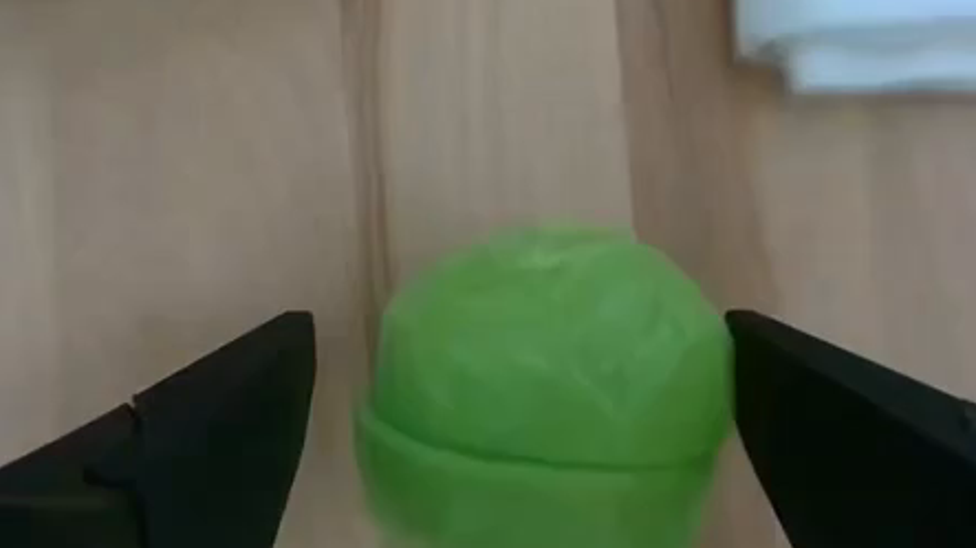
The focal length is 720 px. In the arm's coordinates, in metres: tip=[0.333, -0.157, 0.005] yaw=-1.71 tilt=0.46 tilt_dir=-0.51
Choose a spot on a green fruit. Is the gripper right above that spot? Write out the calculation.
Green fruit: pixel (543, 403)
Going straight down, the gripper lands at: (525, 349)
Gap right in the picture ≈ -0.003 m
Gap up in the picture ≈ -0.006 m
Picture right, in the arm's axes = (cos(yaw), sin(yaw)) = (cos(-1.71), sin(-1.71)) = (-0.139, -0.990)
Picture up, in the arm's axes = (-sin(yaw), cos(yaw)) = (0.990, -0.139)
Move = gap right × picture right + gap up × picture up = -0.003 × (-0.139, -0.990) + (-0.006) × (0.990, -0.139) = (-0.006, 0.004) m
Goal = tip + move = (0.333, -0.157) + (-0.006, 0.004) = (0.327, -0.153) m
Length of the move = √((-0.006)² + 0.004²) = 0.007 m
Lined up (within 0.02 m)? 0.007 < 0.02, so yes
